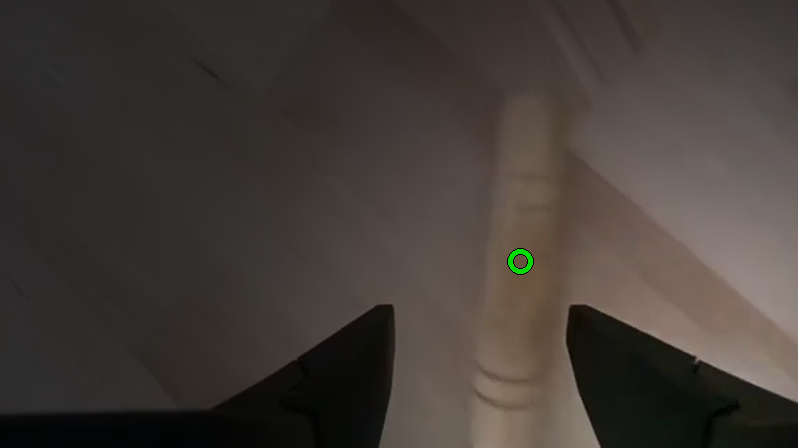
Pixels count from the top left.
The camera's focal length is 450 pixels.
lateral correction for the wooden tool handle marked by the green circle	right
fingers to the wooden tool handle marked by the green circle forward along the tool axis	2 centimetres
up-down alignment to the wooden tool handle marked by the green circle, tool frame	up by 1 centimetre
